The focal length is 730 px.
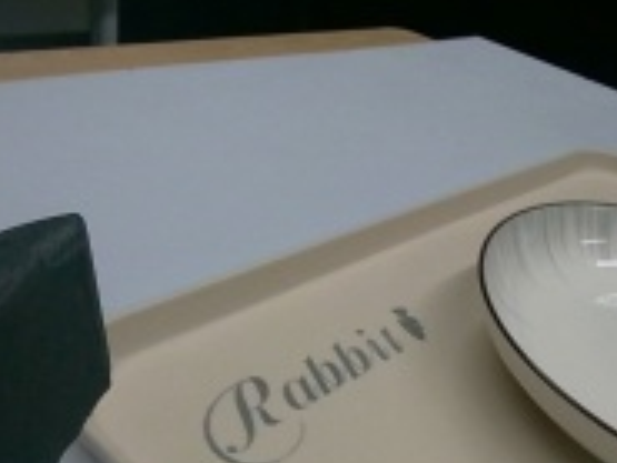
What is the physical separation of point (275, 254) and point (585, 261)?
136 millimetres

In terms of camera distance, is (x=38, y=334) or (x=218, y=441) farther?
(x=218, y=441)

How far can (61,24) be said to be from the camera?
1937 mm

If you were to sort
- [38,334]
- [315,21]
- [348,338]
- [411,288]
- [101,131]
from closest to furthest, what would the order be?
[38,334], [348,338], [411,288], [101,131], [315,21]

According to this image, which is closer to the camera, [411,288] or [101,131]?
[411,288]

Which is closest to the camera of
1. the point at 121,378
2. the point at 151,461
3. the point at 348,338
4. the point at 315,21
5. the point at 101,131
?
the point at 151,461

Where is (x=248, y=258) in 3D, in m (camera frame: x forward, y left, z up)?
(0.299, 0.023, -0.011)

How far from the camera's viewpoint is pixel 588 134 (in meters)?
0.524

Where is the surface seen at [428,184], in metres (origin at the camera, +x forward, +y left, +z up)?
(0.394, -0.066, 0.025)

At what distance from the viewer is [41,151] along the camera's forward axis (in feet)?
1.165

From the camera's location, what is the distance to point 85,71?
0.498 metres

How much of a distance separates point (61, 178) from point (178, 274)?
0.289 feet

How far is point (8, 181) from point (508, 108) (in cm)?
36.1

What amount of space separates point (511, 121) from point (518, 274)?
0.846ft

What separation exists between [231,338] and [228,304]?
0.050 feet

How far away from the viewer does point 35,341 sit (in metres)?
0.075

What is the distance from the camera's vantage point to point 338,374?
239 mm

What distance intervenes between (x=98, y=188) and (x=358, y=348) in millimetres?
146

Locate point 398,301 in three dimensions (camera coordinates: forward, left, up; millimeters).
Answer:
(284, -36, -28)

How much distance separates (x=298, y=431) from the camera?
0.701 ft

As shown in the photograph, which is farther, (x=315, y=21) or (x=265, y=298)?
(x=315, y=21)

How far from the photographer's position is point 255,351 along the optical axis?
0.244 meters

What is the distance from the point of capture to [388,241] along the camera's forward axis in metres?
0.318
